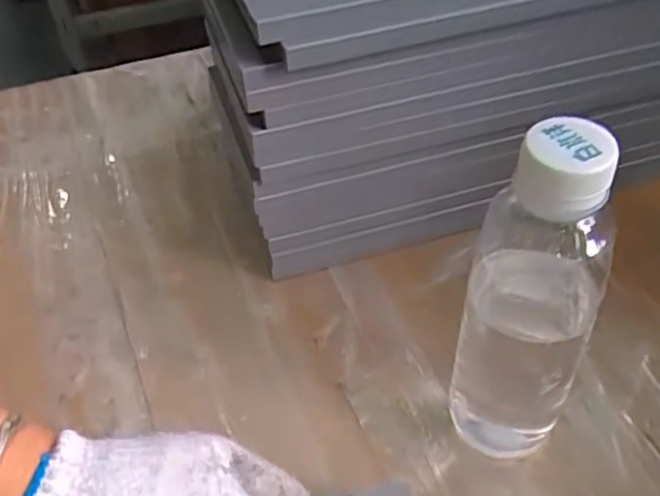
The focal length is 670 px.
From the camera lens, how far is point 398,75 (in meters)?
0.344

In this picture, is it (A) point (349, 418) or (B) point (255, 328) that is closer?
(A) point (349, 418)

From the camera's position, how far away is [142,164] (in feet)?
1.707

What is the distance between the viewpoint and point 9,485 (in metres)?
0.245

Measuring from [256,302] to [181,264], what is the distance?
6.4 cm

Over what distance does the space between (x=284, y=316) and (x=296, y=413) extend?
0.067m

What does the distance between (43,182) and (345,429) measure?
30.7 centimetres

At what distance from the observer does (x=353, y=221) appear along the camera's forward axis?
420 mm

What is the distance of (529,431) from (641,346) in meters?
0.108

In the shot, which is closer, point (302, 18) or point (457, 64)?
point (302, 18)

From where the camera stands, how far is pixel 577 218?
23.5 cm

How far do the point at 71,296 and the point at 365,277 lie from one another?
0.188 meters

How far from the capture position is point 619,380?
1.228ft

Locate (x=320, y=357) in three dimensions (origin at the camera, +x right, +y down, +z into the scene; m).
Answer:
(-0.005, 0.064, 0.394)

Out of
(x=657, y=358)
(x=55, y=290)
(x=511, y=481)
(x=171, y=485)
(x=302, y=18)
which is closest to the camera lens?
(x=171, y=485)

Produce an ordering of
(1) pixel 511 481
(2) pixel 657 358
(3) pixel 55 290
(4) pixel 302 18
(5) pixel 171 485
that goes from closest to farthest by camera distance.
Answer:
(5) pixel 171 485, (4) pixel 302 18, (1) pixel 511 481, (2) pixel 657 358, (3) pixel 55 290

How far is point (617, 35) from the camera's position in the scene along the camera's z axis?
0.365 m

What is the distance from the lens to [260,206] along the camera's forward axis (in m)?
0.387

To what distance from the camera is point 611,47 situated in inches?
14.62

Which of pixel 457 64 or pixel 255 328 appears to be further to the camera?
pixel 255 328

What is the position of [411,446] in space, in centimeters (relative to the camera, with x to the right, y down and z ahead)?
(4.3, 10.5, 35.3)

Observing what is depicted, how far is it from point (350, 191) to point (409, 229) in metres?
0.061

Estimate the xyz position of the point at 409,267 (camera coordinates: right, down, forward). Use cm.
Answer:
(5.1, 1.3, 43.6)
